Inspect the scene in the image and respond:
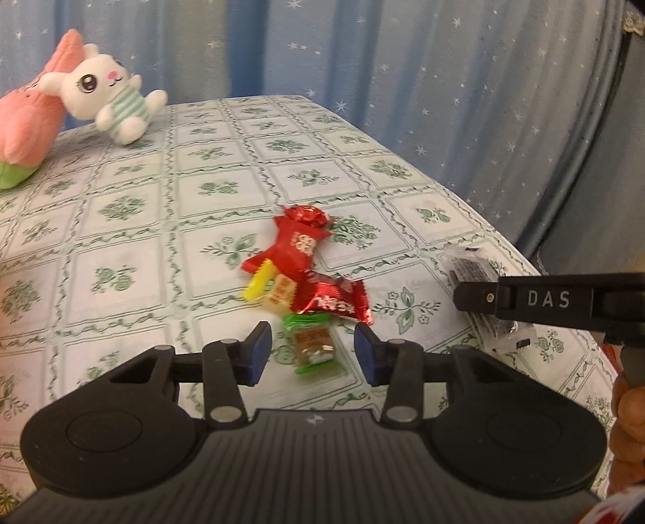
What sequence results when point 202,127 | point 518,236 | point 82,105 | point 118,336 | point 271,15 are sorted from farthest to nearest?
point 518,236 → point 271,15 → point 202,127 → point 82,105 → point 118,336

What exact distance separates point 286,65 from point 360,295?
0.61m

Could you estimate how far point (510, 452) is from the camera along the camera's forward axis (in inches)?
1.58

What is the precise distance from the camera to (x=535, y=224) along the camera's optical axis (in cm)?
93.4

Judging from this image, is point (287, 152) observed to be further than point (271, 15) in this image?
No

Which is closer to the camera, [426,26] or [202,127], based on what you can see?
[202,127]

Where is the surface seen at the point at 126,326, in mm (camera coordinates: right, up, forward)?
(-122, -46, 164)

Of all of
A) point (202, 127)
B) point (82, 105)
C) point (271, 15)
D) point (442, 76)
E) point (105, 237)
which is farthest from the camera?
point (442, 76)

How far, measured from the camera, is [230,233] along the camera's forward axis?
238 mm

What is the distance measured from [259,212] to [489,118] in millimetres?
905

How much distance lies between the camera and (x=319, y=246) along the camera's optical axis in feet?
0.80

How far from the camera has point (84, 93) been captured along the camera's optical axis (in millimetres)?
260

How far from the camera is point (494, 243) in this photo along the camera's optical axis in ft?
0.91

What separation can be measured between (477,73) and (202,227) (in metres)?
0.77

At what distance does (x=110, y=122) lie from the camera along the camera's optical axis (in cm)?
30.6

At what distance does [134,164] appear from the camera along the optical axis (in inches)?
12.13

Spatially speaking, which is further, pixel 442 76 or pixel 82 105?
pixel 442 76

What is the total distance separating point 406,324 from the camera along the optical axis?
19.5cm

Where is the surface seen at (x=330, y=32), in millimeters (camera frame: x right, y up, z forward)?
(36, 494, 535)

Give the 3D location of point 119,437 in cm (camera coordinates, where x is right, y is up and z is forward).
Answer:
(-4.1, -3.8, 4.5)

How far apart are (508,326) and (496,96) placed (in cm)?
90.5

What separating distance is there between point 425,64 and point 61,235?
2.601ft

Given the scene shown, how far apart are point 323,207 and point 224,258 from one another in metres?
0.11
